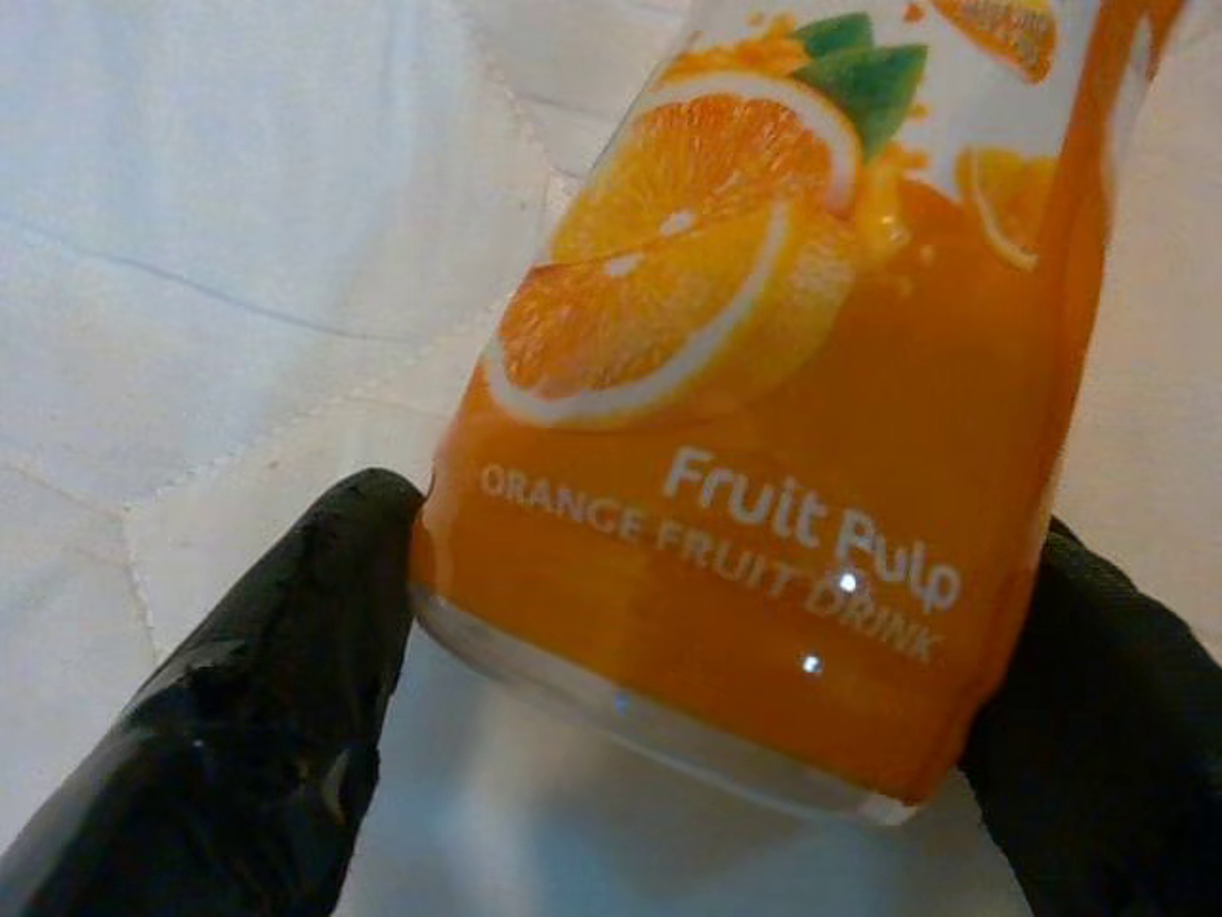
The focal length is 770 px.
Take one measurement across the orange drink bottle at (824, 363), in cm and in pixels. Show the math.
Actual span ≈ 5.5 cm
Opposite edges: (521, 285), (1066, 426)
Span in pixels = √((1066 − 521)² + (426 − 285)²) = 563 px
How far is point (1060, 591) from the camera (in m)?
0.071
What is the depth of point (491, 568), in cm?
7.0
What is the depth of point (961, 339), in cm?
6.8
